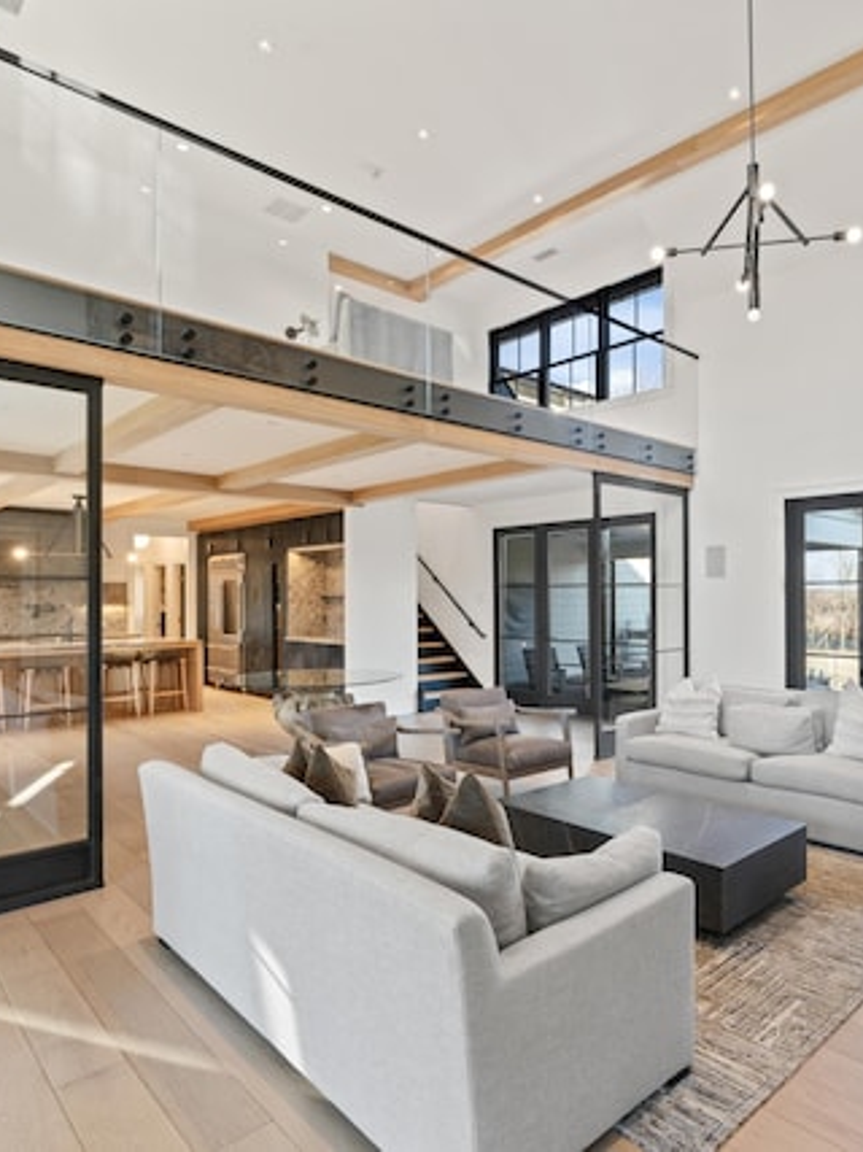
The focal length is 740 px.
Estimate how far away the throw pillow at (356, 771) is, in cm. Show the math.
Opposite edges: (342, 742), (357, 803)
Real size: about 30.9 cm
Size in the image = sqrt((357 - 342)^2 + (803 - 742)^2) = 63 px
Distance from the camera = focal length * real size / size in the image = 740 * 30.9 / 63 = 363.0 cm
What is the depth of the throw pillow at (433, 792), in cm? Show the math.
Opposite edges: (437, 766), (428, 821)
Real size: about 18.9 cm
Size in the image = sqrt((437 - 428)^2 + (821 - 766)^2) = 56 px
Distance from the camera = focal length * real size / size in the image = 740 * 18.9 / 56 = 249.7 cm
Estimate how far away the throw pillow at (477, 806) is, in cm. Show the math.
Opposite edges: (441, 815), (515, 844)
Real size: about 24.3 cm
Size in the image = sqrt((515 - 441)^2 + (844 - 815)^2) = 79 px
Distance from the camera = focal length * real size / size in the image = 740 * 24.3 / 79 = 227.6 cm
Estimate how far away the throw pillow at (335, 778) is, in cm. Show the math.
Opposite edges: (306, 758), (359, 799)
Real size: about 25.3 cm
Size in the image = sqrt((359 - 306)^2 + (799 - 758)^2) = 67 px
Distance from the camera = focal length * real size / size in the image = 740 * 25.3 / 67 = 279.4 cm
